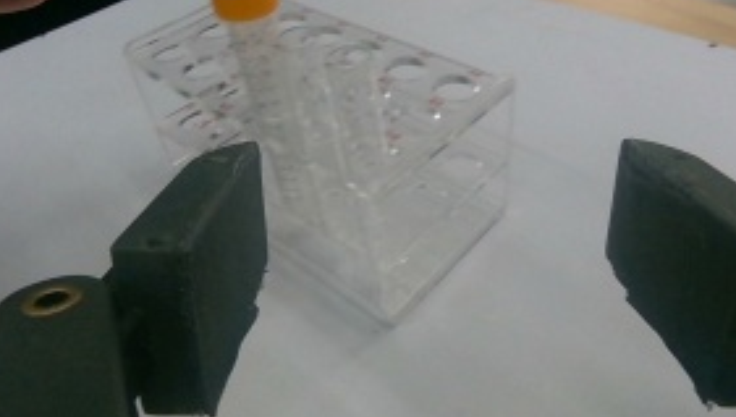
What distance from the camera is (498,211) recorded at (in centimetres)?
25.4

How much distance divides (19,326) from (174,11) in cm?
42.9

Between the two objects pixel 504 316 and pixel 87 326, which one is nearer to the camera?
pixel 87 326

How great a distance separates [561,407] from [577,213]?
0.09 meters

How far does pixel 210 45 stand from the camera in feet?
0.84

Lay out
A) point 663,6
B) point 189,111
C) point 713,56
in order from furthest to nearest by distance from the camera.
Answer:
point 663,6 → point 713,56 → point 189,111

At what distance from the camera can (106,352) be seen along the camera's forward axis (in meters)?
0.06

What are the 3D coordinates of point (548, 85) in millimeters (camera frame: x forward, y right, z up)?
(328, 107, 73)

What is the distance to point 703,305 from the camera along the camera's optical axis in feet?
0.25

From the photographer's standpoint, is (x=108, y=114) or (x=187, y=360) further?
(x=108, y=114)

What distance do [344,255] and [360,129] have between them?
0.173ft

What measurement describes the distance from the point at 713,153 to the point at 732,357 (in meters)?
0.24

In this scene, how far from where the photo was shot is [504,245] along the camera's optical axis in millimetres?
248

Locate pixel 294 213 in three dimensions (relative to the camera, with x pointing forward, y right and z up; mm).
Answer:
(237, -30, -2)

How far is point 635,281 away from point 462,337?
13.1 centimetres

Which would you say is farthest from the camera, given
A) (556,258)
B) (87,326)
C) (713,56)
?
(713,56)

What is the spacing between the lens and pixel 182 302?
72mm

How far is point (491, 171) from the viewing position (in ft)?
0.77

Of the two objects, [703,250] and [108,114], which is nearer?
[703,250]

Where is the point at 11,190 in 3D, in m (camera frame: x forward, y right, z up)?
(0.307, -0.186, 0.010)

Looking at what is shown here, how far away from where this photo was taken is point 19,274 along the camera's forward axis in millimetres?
264

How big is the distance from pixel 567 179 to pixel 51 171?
272 millimetres

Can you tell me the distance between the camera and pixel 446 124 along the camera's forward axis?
19.6 centimetres
